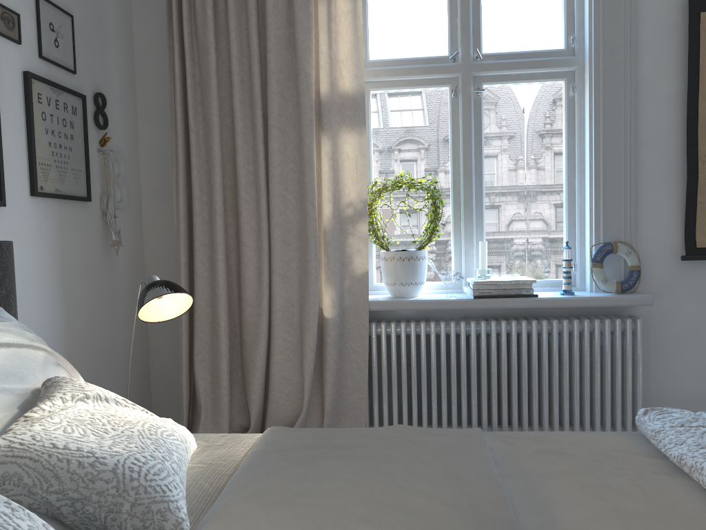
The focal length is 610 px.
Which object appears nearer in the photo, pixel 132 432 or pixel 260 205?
pixel 132 432

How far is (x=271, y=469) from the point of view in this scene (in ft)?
3.79

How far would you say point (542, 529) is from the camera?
99cm

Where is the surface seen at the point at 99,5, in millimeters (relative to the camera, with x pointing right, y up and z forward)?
(-1062, 1135, 2561)

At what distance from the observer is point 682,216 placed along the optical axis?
267cm

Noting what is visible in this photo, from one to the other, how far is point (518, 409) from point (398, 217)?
1046 mm

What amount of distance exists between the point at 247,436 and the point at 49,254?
3.67 ft

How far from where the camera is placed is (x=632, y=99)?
2.63 meters

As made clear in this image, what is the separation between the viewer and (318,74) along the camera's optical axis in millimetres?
2608

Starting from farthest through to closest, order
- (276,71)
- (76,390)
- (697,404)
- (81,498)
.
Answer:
(697,404) → (276,71) → (76,390) → (81,498)

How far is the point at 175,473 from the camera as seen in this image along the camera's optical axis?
1.09 meters

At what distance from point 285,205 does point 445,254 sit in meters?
0.81

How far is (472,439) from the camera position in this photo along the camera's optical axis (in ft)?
4.54

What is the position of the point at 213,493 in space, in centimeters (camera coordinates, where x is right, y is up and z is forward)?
(-28, -43, 122)

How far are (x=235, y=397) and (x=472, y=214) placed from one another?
1353 millimetres

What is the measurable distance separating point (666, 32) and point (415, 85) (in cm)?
109

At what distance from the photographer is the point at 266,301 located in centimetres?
258

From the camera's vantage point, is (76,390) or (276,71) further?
(276,71)

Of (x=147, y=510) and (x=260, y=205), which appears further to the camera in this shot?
(x=260, y=205)

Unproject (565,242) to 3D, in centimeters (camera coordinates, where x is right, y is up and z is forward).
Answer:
(98, 16, 284)

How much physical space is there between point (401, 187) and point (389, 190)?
0.25 feet

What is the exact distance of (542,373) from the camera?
267 centimetres

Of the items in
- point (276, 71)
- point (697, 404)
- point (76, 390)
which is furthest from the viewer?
point (697, 404)
